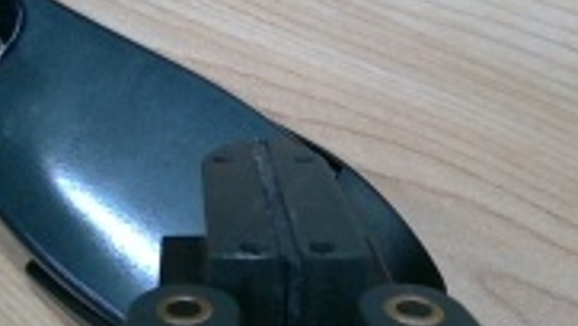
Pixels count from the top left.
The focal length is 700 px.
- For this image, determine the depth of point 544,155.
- About 5.5in
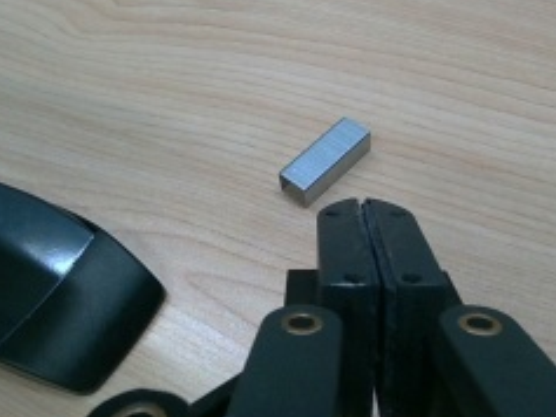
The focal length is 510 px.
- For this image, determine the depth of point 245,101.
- About 8.3in
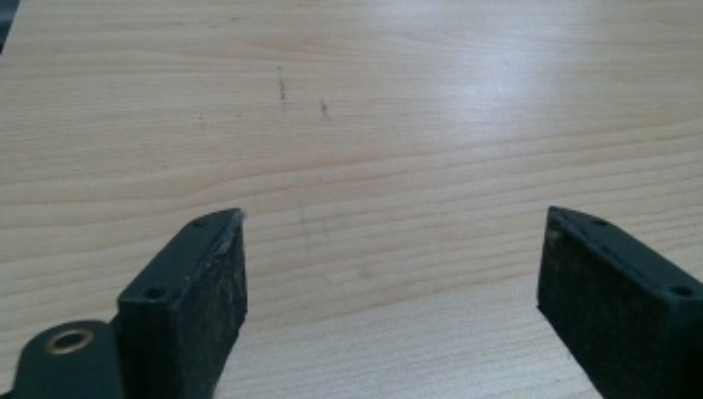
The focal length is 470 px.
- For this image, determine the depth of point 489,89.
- About 10.8in
